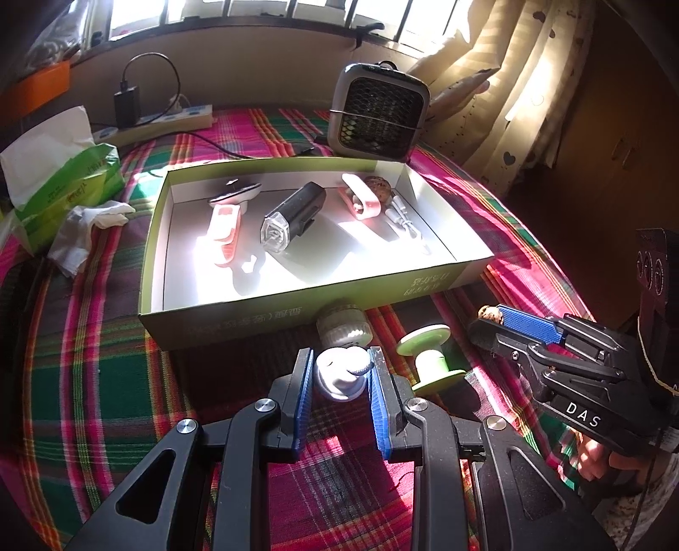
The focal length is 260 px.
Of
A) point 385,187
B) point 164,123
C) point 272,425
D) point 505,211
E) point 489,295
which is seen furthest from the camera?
point 505,211

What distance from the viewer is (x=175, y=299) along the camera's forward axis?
0.138m

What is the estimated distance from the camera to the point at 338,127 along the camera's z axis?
11.05 inches

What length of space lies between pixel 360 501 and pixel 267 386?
0.078 meters

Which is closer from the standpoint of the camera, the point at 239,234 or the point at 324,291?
the point at 324,291

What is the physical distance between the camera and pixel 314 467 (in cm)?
10.5

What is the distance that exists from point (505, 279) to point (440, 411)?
8.64 inches

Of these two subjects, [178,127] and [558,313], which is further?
[178,127]

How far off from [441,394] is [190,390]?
0.474ft

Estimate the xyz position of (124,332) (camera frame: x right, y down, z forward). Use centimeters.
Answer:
(-13.1, 2.7, 11.8)

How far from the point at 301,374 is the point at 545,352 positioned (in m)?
0.128

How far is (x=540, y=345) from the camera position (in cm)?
11.4

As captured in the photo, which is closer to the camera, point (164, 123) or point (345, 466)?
point (345, 466)

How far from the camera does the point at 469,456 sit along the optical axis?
6.1 centimetres

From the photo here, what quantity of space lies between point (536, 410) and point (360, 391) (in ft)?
0.523

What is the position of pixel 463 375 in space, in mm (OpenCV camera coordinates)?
(68, 47, 125)

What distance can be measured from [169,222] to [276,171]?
0.103 m

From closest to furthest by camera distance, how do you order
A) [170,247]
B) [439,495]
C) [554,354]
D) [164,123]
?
[439,495] → [554,354] → [170,247] → [164,123]

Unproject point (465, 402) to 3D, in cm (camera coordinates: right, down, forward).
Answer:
(8.1, 7.3, 14.2)

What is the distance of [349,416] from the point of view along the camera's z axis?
0.126 m

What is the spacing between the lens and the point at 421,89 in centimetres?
23.8

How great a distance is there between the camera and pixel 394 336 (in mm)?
163

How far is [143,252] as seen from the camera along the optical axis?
156mm
